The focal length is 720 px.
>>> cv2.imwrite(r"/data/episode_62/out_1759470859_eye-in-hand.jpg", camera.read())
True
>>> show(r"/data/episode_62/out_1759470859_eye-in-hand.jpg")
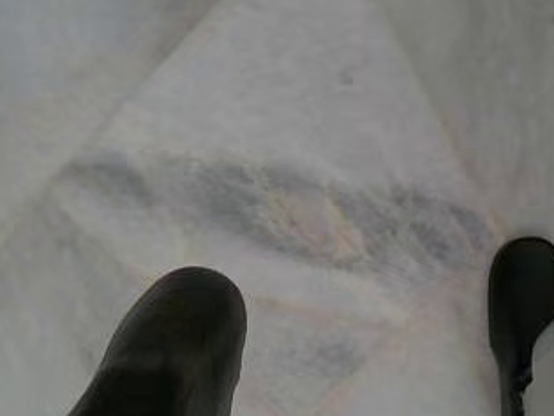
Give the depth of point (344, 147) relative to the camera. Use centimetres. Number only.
64.5
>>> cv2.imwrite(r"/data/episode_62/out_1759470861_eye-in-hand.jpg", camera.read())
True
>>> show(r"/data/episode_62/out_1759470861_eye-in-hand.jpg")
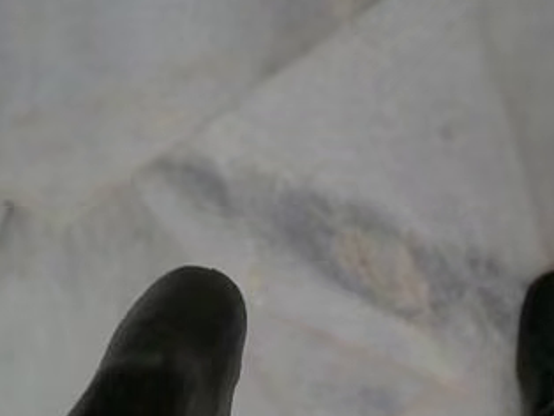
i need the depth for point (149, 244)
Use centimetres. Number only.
68.9
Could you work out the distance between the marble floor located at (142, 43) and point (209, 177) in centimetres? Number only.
14.0
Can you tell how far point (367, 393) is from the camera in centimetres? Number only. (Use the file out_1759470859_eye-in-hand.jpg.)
62.5
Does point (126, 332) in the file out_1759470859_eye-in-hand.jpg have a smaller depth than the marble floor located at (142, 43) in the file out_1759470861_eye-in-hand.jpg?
Yes
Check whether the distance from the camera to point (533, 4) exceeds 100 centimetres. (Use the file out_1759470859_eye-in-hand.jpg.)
No
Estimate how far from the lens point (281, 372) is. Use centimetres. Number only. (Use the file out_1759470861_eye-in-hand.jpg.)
65.1
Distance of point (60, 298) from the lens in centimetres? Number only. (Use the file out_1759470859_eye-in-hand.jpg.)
68.5
